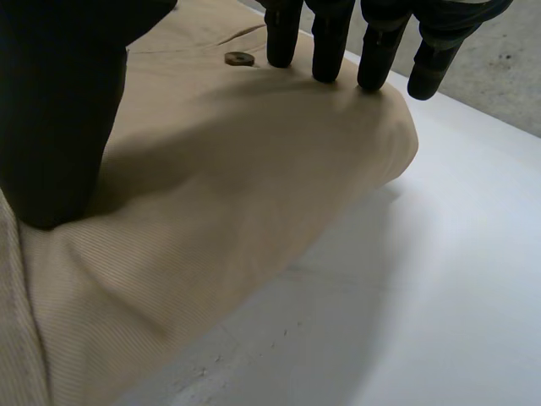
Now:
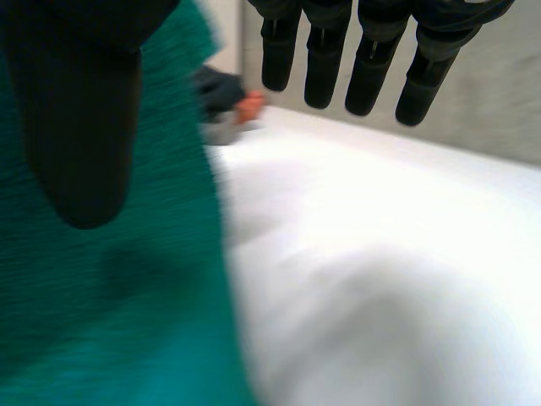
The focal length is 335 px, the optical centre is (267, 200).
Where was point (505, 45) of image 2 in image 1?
out of view
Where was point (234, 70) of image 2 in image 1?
out of view
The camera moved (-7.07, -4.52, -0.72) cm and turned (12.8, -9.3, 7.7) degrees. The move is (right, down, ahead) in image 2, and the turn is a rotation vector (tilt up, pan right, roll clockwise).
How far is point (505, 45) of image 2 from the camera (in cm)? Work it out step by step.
Same point in image 1: out of view, so can't triangulate
Estimated depth ≈ 50.3 cm
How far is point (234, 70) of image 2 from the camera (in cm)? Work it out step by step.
Same point in image 1: out of view, so can't triangulate
Estimated depth ≈ 93.2 cm
